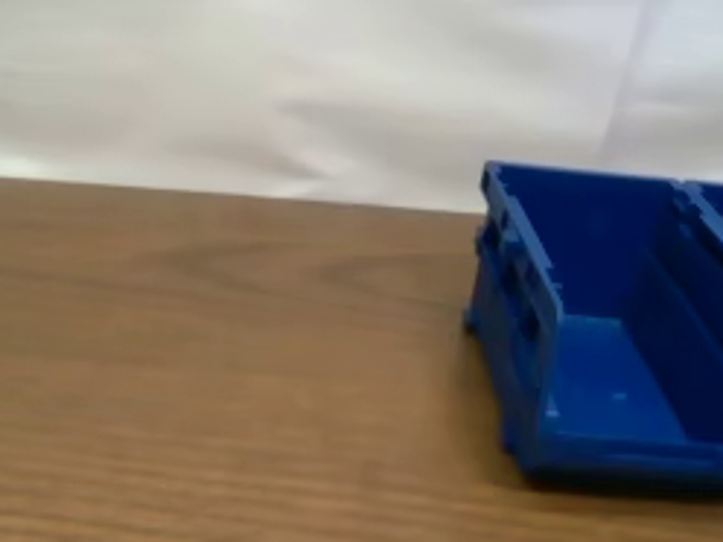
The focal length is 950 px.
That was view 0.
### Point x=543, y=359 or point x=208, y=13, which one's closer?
point x=543, y=359

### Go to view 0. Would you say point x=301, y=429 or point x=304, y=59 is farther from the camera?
point x=304, y=59

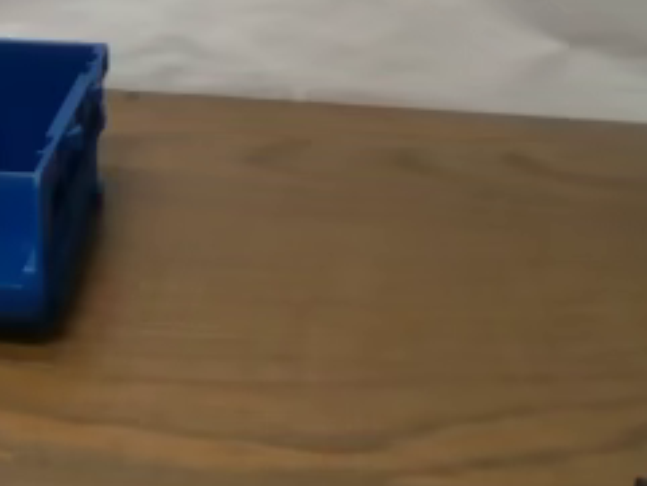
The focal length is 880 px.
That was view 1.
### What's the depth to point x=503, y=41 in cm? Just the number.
60.0

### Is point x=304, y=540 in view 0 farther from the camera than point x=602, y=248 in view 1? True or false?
false

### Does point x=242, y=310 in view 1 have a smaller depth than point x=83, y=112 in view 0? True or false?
true

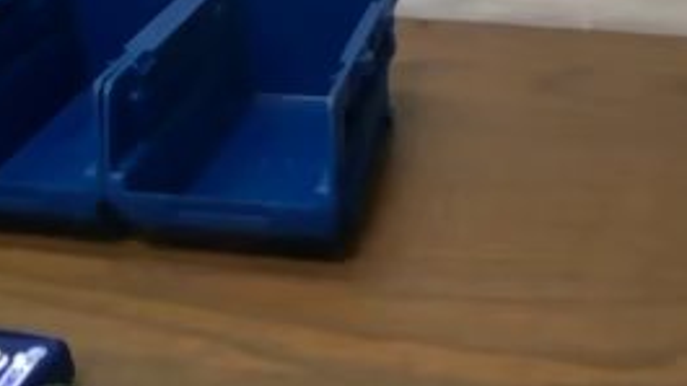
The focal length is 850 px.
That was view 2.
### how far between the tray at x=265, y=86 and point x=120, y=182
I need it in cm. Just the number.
15.7

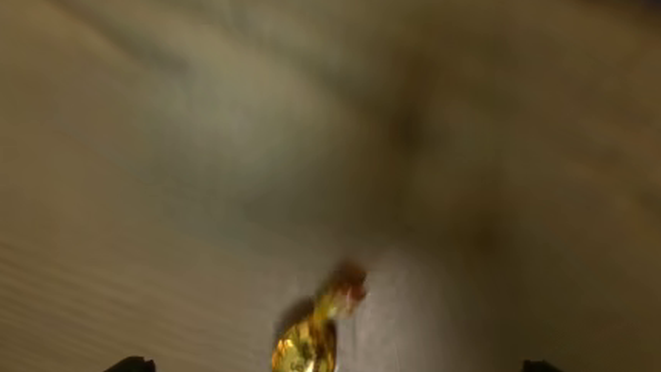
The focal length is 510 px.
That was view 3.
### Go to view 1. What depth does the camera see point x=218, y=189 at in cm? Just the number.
50.5

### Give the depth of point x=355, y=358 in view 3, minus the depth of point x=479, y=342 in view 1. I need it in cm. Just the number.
-23.6

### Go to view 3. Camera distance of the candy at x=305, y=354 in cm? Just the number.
16.4

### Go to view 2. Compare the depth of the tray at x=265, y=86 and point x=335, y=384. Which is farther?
tray at x=265, y=86

